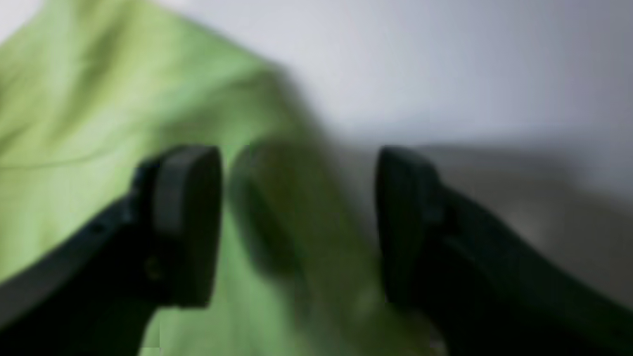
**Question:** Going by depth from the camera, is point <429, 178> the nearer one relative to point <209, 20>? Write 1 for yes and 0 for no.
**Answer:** 1

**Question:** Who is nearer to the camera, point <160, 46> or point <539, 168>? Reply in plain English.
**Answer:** That would be point <539, 168>.

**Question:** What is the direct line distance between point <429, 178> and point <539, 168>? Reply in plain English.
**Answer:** Best guess: 4.5 cm.

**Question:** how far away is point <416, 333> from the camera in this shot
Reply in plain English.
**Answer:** Maybe 11.4 cm.

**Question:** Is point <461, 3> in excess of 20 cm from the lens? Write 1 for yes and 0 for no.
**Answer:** 0

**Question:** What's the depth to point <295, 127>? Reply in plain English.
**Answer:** Roughly 13.0 cm.

